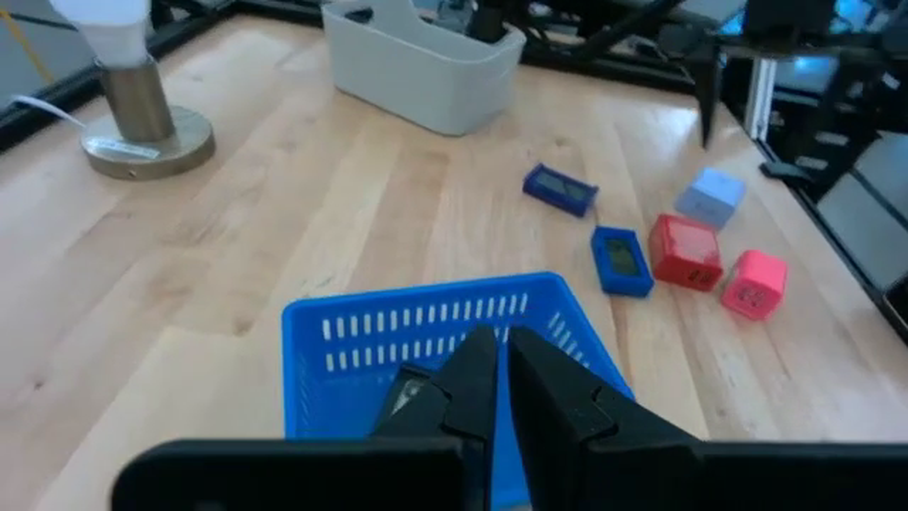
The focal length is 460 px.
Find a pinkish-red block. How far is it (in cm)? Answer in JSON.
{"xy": [755, 286], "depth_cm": 33.0}
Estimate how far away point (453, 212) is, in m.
0.40
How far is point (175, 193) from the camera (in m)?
0.36
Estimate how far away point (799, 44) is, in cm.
34.8
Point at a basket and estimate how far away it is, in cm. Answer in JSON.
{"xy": [355, 334], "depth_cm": 24.6}
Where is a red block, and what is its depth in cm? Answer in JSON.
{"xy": [685, 260], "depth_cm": 34.6}
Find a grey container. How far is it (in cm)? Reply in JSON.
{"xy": [423, 71], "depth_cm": 45.2}
